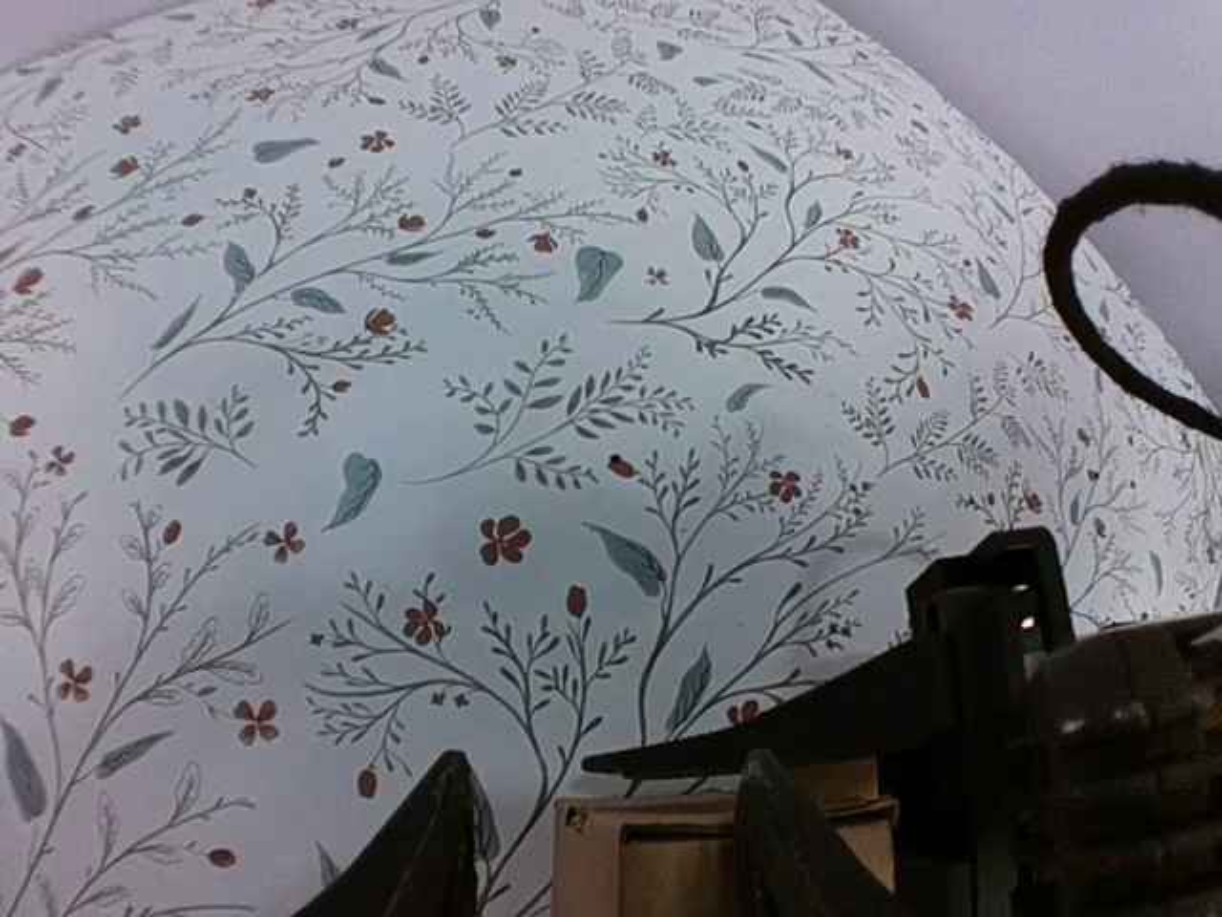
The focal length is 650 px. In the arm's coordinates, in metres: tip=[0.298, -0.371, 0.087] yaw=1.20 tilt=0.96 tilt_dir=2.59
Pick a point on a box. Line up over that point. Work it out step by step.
Box: at (634, 858)
Where the gripper would land: (528, 780)
Offset right in the picture ≈ 0.006 m
Offset up in the picture ≈ -0.013 m
Picture right, in the arm's axes = (cos(yaw), sin(yaw)) = (cos(1.20), sin(1.20)) = (0.362, 0.932)
Picture up, in the arm's axes = (-sin(yaw), cos(yaw)) = (-0.932, 0.362)
Move = offset right × picture right + offset up × picture up = 0.006 × (0.362, 0.932) + (-0.013) × (-0.932, 0.362) = (0.014, 0.001) m
Target = tip + move = (0.298, -0.371) + (0.014, 0.001) = (0.312, -0.370) m
Distance to move = √(0.014² + 0.001²) = 0.014 m
Lined up already (within 0.02 m)? 0.014 < 0.02, so yes
